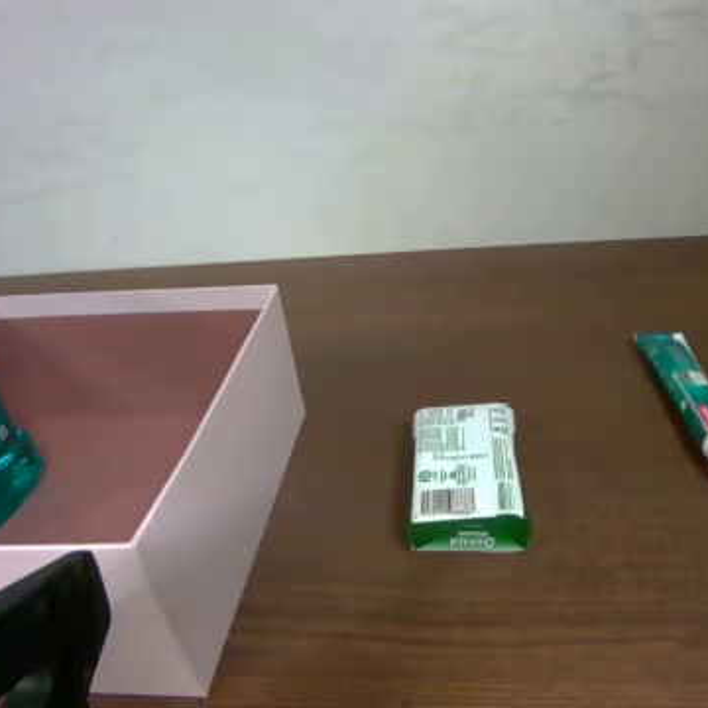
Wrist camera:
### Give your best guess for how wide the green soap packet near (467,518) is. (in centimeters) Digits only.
5.1

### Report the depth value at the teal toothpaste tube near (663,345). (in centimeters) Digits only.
42.0

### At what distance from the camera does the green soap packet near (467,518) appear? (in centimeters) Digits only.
29.1

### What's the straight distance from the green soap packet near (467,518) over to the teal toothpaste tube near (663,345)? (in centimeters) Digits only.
20.8

